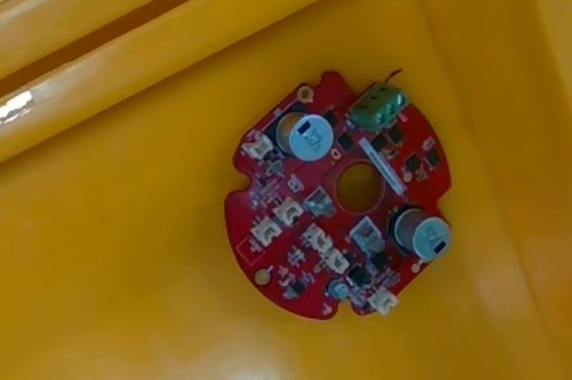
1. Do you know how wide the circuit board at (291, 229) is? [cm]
Probably around 9 centimeters.
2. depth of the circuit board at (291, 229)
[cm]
Its depth is about 24 centimeters.
